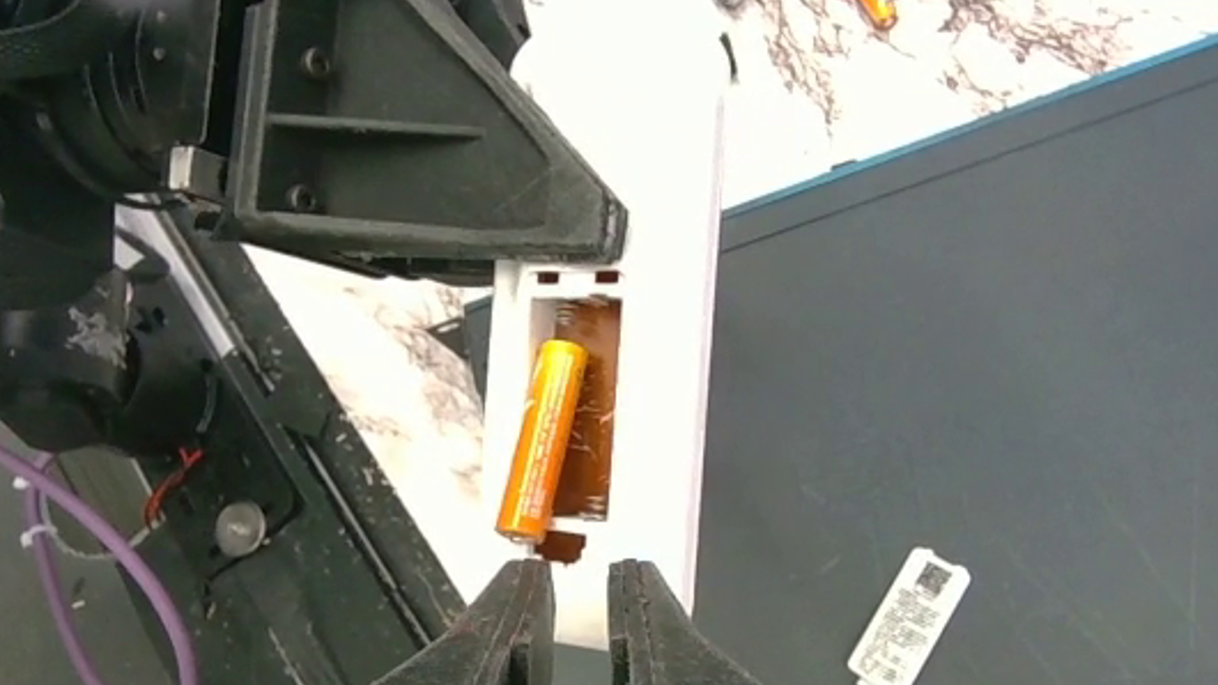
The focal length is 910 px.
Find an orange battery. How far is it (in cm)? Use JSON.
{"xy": [557, 378], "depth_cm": 18.5}
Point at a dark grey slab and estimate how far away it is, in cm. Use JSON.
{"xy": [1037, 348], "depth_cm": 36.2}
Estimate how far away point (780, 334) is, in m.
0.391
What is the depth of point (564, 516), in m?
0.188
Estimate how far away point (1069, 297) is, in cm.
36.3
